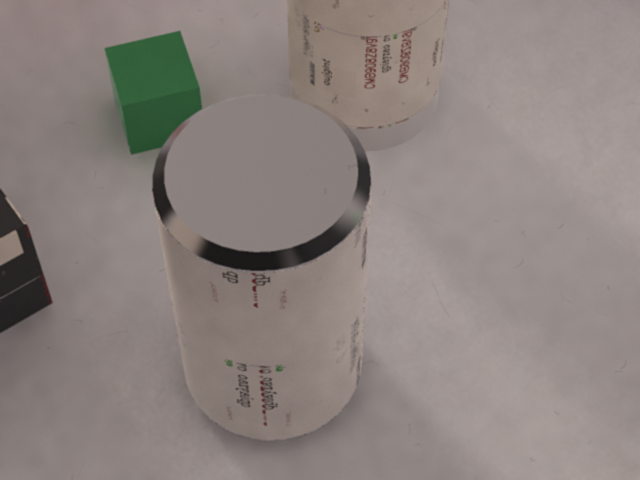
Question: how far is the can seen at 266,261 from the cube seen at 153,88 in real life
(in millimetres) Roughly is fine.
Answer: 172 millimeters

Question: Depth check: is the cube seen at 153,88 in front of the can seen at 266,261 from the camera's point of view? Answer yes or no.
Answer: No

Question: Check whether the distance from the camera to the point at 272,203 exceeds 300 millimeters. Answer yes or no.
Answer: Yes

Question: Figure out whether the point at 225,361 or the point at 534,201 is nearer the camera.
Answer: The point at 225,361

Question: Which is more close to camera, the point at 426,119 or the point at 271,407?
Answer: The point at 271,407

